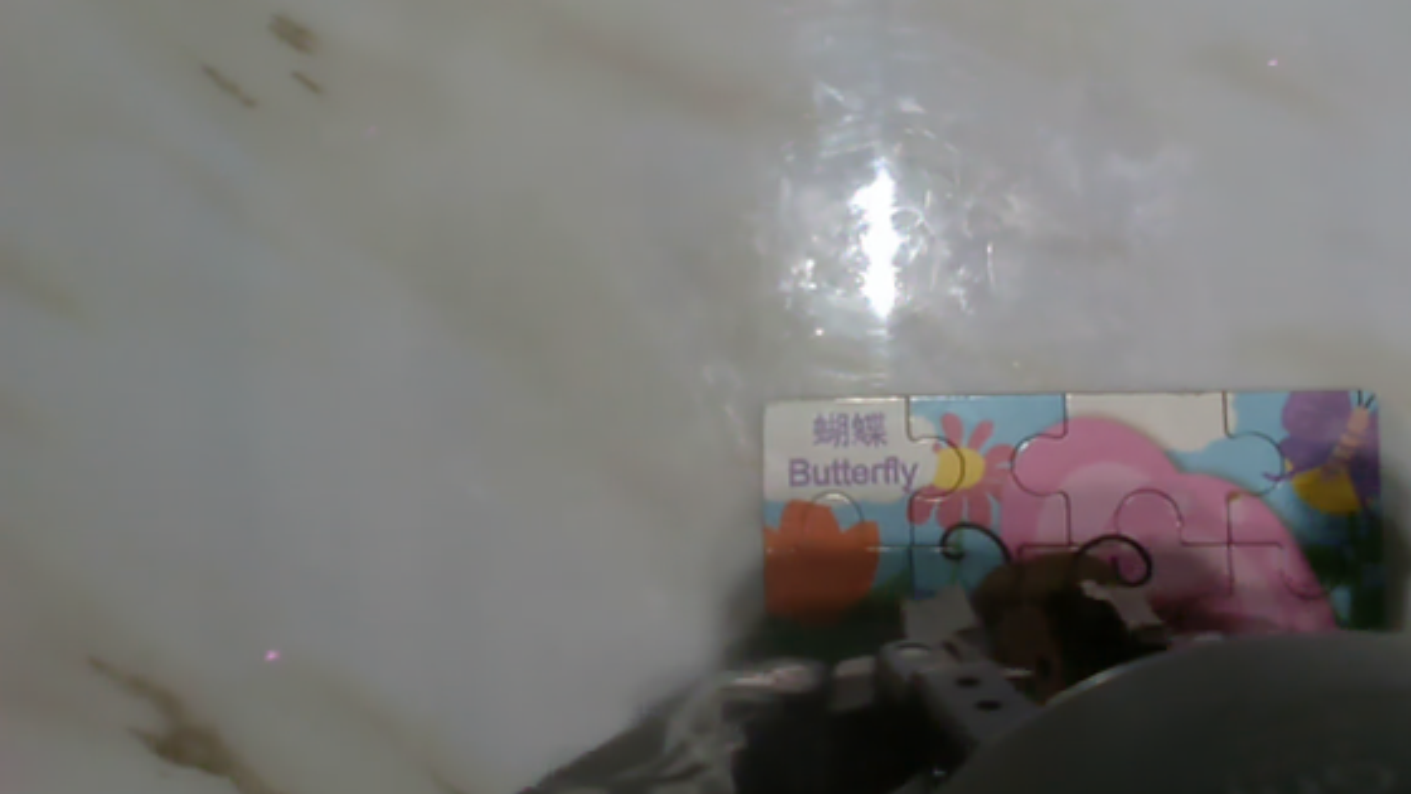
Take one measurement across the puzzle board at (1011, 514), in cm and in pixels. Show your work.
Physical size ≈ 12.1 cm
Endpoints: (764, 517), (1381, 510)
Apparent size = sqrt((1381 - 764)^2 + (517 - 510)^2) = 617 px
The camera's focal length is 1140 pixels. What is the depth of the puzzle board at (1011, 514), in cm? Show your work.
Depth = focal length * physical size / apparent size = 1140 * 12.1 / 617 = 22.4 cm
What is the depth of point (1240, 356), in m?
0.23
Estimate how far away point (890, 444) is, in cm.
22.7
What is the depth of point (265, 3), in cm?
23.4
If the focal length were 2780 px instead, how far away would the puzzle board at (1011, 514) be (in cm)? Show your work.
Depth = focal length * physical size / apparent size = 2780 * 12.1 / 617 = 54.5 cm
